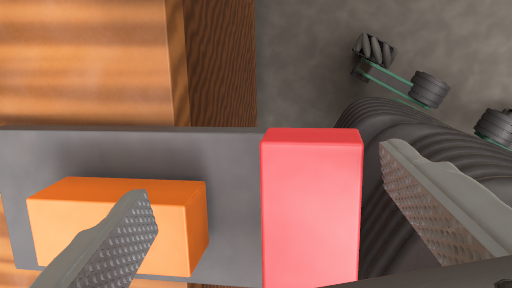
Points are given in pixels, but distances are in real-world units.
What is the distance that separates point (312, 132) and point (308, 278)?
7.2cm

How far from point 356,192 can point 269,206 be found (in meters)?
0.041

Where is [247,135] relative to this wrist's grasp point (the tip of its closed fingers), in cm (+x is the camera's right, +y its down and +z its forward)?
(-1.1, -2.9, 16.5)

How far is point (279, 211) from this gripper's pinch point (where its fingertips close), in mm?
13

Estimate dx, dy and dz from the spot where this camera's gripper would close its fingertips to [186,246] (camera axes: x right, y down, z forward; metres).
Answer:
(-0.059, 0.061, 0.127)

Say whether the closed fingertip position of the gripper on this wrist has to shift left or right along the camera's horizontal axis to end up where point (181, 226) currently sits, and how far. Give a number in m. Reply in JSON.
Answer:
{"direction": "left", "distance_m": 0.063}

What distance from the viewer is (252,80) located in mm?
1144

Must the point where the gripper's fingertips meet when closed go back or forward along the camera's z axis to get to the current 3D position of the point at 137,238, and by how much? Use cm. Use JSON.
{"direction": "back", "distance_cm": 1.9}

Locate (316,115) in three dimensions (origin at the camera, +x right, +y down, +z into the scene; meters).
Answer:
(0.193, -0.091, 1.242)

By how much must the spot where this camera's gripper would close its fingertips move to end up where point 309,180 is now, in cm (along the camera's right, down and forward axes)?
(2.1, -0.4, -0.6)

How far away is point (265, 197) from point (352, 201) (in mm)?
40

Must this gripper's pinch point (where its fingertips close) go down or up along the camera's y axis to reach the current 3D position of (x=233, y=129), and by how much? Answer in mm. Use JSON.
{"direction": "up", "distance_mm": 35}

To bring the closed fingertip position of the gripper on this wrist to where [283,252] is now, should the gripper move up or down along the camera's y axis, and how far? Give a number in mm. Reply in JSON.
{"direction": "down", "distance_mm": 32}

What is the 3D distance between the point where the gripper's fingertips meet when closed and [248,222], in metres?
0.194

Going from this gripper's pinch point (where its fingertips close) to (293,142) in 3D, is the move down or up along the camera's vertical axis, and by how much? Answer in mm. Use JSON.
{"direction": "up", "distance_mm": 22}

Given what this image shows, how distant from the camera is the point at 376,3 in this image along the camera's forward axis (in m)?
1.130

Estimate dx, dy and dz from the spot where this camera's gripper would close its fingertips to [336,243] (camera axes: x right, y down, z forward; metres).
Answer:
(0.034, 0.026, 0.000)

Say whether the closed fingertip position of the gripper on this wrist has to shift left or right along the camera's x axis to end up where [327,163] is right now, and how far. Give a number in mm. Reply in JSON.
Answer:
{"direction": "right", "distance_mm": 28}

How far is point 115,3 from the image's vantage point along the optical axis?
36.3 centimetres

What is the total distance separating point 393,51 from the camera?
106.5 centimetres
